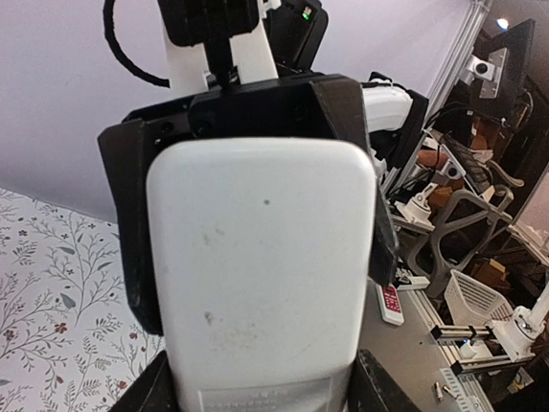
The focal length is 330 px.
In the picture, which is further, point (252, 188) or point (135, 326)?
point (135, 326)

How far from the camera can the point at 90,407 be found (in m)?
0.29

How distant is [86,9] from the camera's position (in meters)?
0.43

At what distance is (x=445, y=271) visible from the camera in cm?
157.5

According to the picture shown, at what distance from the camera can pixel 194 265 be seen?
0.07 metres

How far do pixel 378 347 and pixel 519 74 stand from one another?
599 mm

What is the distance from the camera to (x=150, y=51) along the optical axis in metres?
0.49

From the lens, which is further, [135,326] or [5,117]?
[5,117]

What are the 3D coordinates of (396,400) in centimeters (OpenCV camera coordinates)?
(2.9, 4.6, 6.4)

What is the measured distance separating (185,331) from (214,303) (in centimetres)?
1.1

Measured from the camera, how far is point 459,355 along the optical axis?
654 mm

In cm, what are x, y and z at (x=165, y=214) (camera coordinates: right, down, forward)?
(-2.3, 0.2, 6.7)

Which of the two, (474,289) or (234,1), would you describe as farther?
(474,289)

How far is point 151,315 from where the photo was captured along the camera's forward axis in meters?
0.08

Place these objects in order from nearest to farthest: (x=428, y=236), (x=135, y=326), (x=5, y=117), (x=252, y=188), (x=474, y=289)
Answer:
1. (x=252, y=188)
2. (x=135, y=326)
3. (x=5, y=117)
4. (x=474, y=289)
5. (x=428, y=236)

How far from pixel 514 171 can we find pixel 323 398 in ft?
14.08

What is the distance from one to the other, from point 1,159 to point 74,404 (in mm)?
536

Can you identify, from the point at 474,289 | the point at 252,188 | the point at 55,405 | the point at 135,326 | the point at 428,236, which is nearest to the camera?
the point at 252,188

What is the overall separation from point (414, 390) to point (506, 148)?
419.5 centimetres

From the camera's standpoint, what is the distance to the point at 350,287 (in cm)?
7.8

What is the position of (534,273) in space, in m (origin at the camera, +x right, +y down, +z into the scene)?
(2.405, 0.630, 2.326)

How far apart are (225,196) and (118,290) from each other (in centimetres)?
47.3

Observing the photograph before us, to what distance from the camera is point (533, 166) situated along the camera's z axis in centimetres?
290.0
